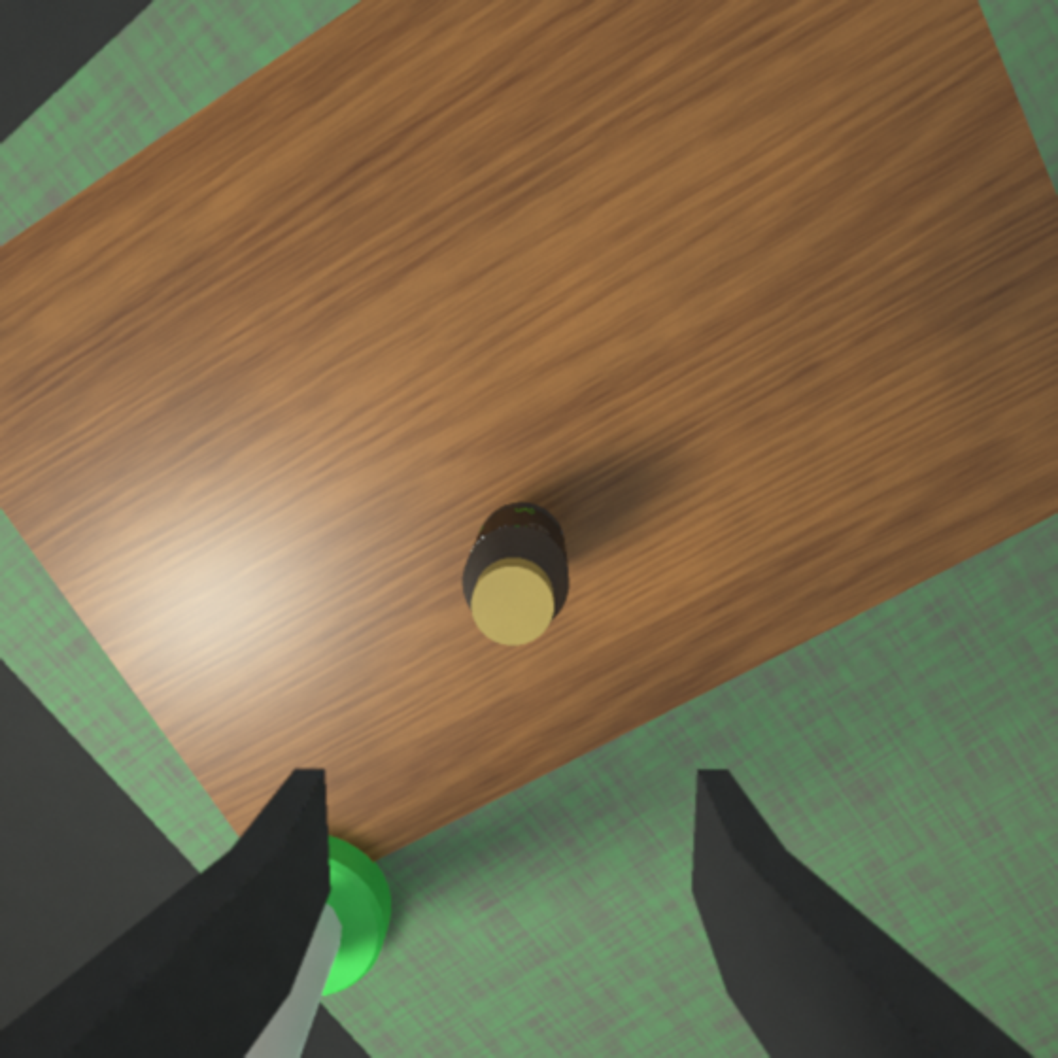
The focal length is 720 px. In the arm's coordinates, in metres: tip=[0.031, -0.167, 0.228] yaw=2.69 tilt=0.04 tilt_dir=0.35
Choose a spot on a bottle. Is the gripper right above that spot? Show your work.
Bottle: pixel (516, 573)
Spot straight below the gripper: (529, 594)
Gap right in the image ≈ -0.005 m
Gap up in the image ≈ 0.008 m
Image right, in the arm's axes = (cos(yaw), sin(yaw)) = (cos(2.69), sin(2.69)) = (-0.900, 0.436)
Image up, in the arm's axes = (-sin(yaw), cos(yaw)) = (-0.436, -0.900)
Move = gap right × image right + gap up × image up = -0.005 × (-0.900, 0.436) + 0.008 × (-0.436, -0.900) = (0.001, -0.009) m
Goal = tip + move = (0.031, -0.167) + (0.001, -0.009) = (0.032, -0.176) m
Distance to move = √(0.001² + (-0.009)²) = 0.009 m
Lined up (within 0.02 m)? 0.009 < 0.02, so yes
